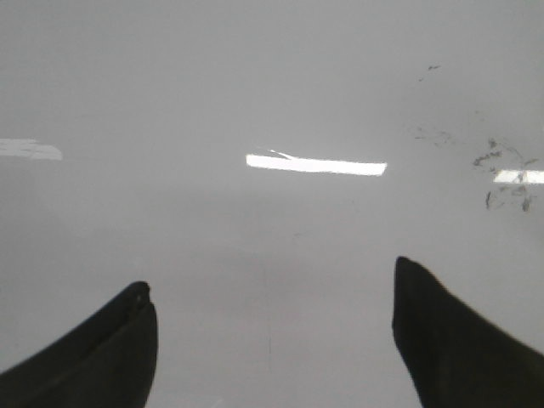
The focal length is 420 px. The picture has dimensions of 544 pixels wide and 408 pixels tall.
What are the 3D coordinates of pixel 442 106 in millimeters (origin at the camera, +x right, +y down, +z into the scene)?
(145, -73, 352)

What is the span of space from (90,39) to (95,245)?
0.175 metres

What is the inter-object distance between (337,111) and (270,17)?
9.7cm

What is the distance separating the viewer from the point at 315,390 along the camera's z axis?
35.4 cm

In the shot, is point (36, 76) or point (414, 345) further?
point (36, 76)

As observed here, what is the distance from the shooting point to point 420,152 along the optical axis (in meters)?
0.352

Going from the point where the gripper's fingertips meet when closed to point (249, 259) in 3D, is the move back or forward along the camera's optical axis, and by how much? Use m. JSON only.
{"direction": "forward", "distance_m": 0.238}

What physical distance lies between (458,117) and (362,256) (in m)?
0.141

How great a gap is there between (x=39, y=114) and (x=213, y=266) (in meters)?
0.199

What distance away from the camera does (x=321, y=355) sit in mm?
353

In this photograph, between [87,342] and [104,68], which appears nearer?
[87,342]

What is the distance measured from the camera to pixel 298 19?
0.353m

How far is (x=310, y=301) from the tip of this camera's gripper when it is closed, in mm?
246

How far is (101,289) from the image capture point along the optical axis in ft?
1.190

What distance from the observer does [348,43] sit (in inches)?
13.89

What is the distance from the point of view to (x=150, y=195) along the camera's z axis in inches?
14.08

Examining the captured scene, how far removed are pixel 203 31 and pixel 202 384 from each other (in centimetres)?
29.9

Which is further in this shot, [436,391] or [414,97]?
[414,97]

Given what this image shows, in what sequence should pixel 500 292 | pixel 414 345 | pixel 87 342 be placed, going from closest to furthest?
pixel 87 342
pixel 414 345
pixel 500 292

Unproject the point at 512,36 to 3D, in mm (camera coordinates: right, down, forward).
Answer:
(202, -132, 352)

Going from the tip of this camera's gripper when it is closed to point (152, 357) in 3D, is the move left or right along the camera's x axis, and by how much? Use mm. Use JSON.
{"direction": "left", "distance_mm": 34}

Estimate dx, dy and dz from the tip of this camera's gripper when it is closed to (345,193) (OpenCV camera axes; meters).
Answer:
(0.061, -0.033, 0.236)

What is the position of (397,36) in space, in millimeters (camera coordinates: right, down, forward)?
(107, -132, 352)

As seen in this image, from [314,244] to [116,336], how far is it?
0.897 feet

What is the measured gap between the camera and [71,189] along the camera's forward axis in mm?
362

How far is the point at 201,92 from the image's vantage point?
0.355 m

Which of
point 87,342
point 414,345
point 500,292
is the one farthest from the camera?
point 500,292
